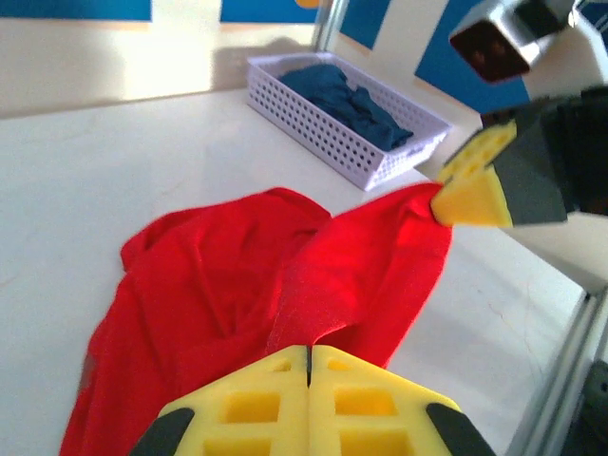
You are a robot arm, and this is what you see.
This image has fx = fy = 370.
> camera distance: pixel (516, 139) less than pixel (441, 331)? Return a boolean.
true
> camera distance: pixel (491, 253) less than pixel (59, 26)? Return a boolean.
false
> camera distance: pixel (256, 388) less than pixel (519, 370)? Return a boolean.
true
